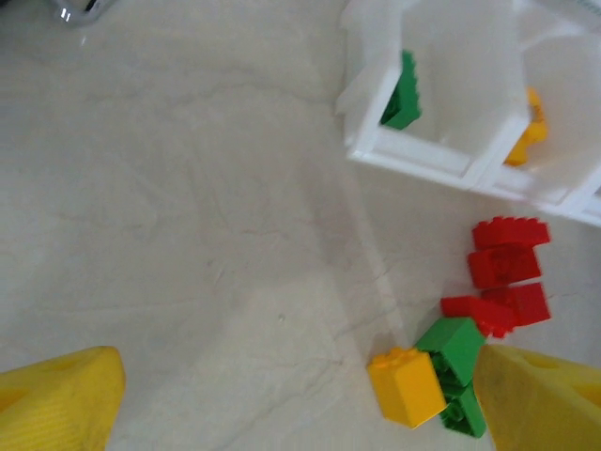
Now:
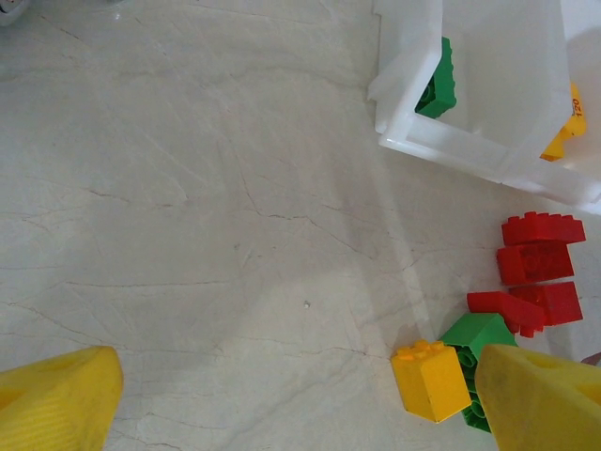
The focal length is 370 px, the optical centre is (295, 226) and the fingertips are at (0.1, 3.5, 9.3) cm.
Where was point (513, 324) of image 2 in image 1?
[484, 327]
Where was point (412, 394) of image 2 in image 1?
[389, 401]
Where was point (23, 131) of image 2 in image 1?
out of view
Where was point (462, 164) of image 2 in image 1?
[429, 174]
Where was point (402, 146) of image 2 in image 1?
[369, 158]
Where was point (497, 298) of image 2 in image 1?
[468, 302]
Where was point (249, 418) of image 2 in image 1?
[226, 435]
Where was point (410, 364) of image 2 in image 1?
[386, 372]
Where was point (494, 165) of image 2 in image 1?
[460, 173]
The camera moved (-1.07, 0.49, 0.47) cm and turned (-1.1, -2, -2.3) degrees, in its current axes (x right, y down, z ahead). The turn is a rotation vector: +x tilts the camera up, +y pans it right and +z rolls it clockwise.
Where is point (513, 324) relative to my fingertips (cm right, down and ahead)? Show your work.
Match in image 1: (484, 327)
Lens distortion: small
Corrected for the turn = (484, 327) rotated by (1.1, 2, 2.3) degrees = (495, 329)
Parallax in x = 495 - 513 = -18 px
Pixels from centre = 495 - 295 = 200 px
Depth = (focal length × move right - pixels from centre × move ahead) / parallax = (370 × (-1.07) - 200 × 0.47) / (-18) = (-395.9 - 94) / (-18) = -489.9 / (-18) = 27.2 cm
Right of the camera ≈ 16.2 cm
Down from the camera ≈ 7.3 cm
From the fingertips = (right, down, depth) - fingertips = (16.2, 7.3, 27.2) - (0.1, 3.5, 9.3) = (16.1, 3.8, 17.9) cm
Between the fingers? no
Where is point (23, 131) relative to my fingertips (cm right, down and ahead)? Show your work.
Match in image 1: out of view, so can't triangulate
Depth by eye ≈ 20.7 cm
Right of the camera ≈ -15.4 cm
Down from the camera ≈ -5.4 cm
From the fingertips = (right, down, depth) - fingertips = (-15.4, -5.4, 20.7) - (0.1, 3.5, 9.3) = (-15.5, -8.9, 11.4) cm
Between the fingers? no
